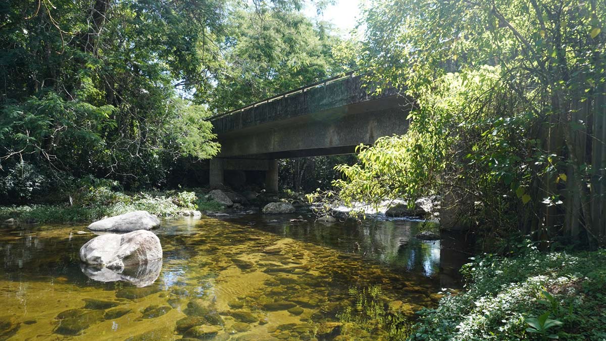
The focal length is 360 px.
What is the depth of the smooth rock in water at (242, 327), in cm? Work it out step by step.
Edge pixels: (231, 327), (250, 327)
True size ≈ 22.6 cm
Size in pixels = 250 - 231 = 19 px
Distance from the camera = focal length * true size / size in pixels = 360 * 22.6 / 19 = 428.2 cm
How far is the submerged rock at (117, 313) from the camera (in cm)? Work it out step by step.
Edge pixels: (103, 316), (131, 309)
True size ≈ 36.2 cm
Size in pixels = sqrt((131 - 103)^2 + (316 - 309)^2) = 29 px
Distance from the camera = focal length * true size / size in pixels = 360 * 36.2 / 29 = 449.4 cm
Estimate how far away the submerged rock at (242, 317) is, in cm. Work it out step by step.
Edge pixels: (229, 314), (258, 319)
True size ≈ 37.1 cm
Size in pixels = sqrt((258 - 229)^2 + (319 - 314)^2) = 29 px
Distance from the camera = focal length * true size / size in pixels = 360 * 37.1 / 29 = 460.6 cm
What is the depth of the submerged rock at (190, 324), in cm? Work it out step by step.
Edge pixels: (175, 329), (203, 317)
True size ≈ 36.8 cm
Size in pixels = sqrt((203 - 175)^2 + (329 - 317)^2) = 30 px
Distance from the camera = focal length * true size / size in pixels = 360 * 36.8 / 30 = 441.6 cm
